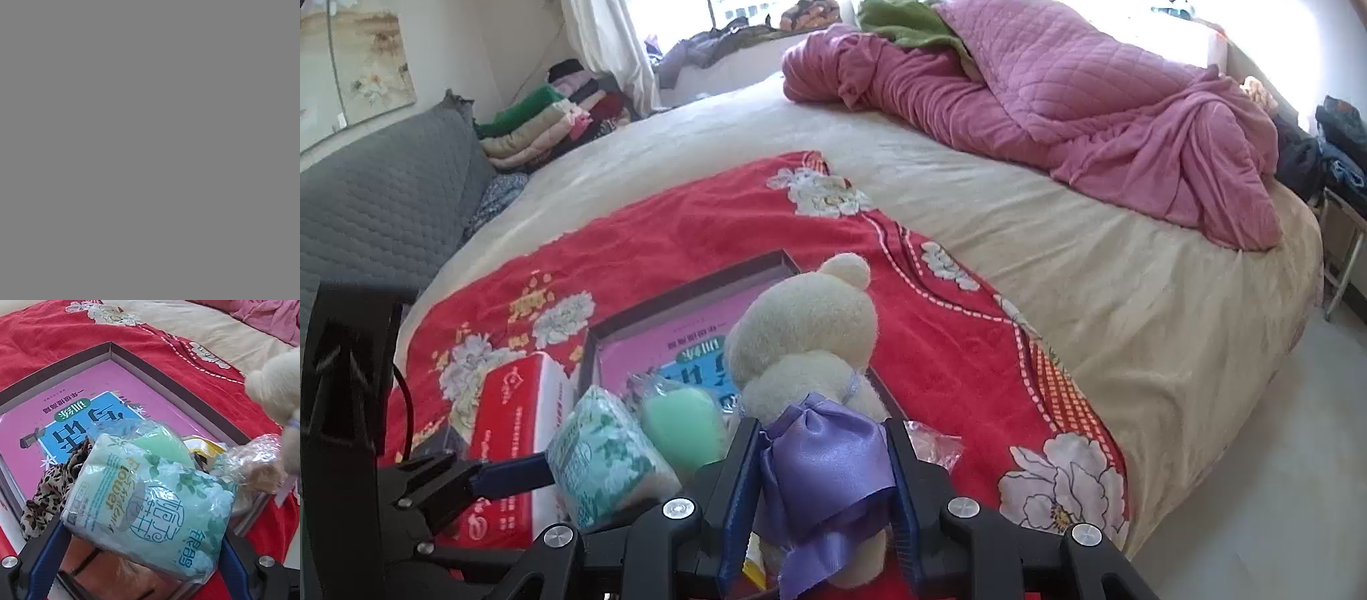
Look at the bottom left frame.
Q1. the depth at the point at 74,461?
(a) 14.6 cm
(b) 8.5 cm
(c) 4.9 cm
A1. (a)

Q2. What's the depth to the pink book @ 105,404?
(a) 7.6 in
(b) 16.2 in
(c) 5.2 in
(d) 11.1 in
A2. (d)

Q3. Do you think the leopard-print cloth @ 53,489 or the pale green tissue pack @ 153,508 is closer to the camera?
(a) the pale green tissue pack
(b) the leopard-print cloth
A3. (a)

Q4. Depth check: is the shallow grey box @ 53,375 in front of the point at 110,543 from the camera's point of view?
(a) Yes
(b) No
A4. (b)

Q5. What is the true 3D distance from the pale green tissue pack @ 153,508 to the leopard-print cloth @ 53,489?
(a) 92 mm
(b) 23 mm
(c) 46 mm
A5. (a)

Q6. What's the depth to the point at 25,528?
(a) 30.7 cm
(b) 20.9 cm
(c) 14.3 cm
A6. (c)

